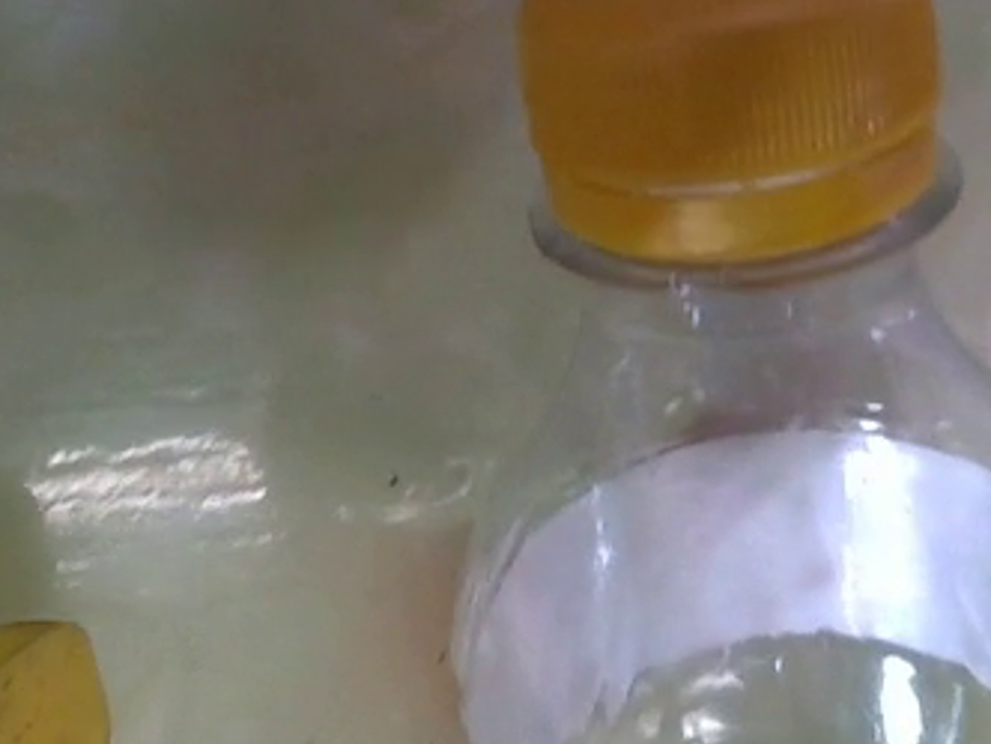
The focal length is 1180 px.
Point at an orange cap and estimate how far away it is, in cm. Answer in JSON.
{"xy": [735, 82], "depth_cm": 7.5}
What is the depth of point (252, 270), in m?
0.102
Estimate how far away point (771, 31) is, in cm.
7.5
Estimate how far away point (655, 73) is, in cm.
7.5
